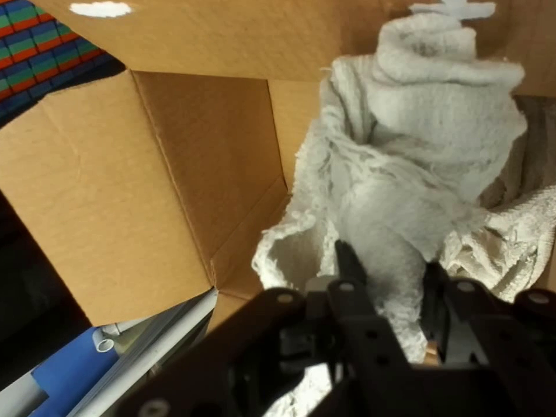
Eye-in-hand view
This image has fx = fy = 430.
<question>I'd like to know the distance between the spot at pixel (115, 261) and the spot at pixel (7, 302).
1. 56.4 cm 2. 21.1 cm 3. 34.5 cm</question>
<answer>3</answer>
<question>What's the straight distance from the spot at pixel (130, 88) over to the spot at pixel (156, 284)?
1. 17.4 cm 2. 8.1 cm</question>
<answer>1</answer>
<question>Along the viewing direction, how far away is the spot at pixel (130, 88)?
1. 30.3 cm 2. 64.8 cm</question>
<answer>1</answer>
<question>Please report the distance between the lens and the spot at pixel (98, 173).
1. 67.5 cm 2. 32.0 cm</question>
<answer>2</answer>
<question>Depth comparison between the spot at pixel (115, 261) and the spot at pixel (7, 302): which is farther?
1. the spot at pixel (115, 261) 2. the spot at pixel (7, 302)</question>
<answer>2</answer>
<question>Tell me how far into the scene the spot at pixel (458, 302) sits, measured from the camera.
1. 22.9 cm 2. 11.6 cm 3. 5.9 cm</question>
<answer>2</answer>
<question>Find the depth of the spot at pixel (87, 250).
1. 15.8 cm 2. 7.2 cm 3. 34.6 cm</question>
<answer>3</answer>
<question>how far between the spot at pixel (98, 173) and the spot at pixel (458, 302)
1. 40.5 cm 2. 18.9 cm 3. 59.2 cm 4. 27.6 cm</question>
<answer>4</answer>
